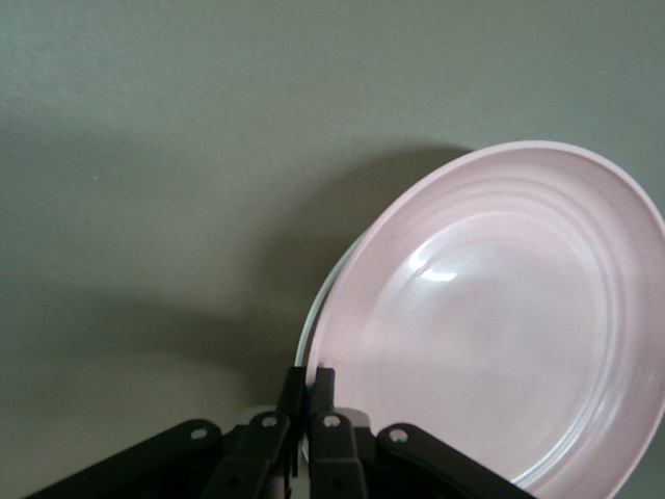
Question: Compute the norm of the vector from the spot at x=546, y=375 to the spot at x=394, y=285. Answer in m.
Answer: Straight line: 0.099 m.

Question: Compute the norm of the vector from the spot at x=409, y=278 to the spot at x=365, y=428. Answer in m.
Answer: Straight line: 0.073 m.

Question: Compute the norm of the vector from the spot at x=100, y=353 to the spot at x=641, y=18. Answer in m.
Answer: Straight line: 0.314 m.

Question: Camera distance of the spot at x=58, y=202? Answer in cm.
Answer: About 17.6 cm from the camera.

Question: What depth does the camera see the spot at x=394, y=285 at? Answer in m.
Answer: 0.175 m, roughly.

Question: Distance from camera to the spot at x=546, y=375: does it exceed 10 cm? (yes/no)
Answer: Yes.

